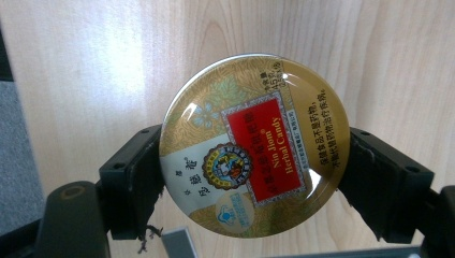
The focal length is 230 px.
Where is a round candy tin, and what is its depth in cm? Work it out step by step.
Position in the image: (254, 143)
Edge pixels: (160, 146), (348, 146)
Apparent span = 348 - 160 = 188 px
True span ≈ 6.7 cm
Distance = focal length * true span / apparent span = 230 * 6.7 / 188 = 8.2 cm
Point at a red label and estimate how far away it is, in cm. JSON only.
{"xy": [257, 123], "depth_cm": 7.8}
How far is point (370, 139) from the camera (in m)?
0.085
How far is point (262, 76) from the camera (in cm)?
7.4
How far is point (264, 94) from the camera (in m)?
0.075
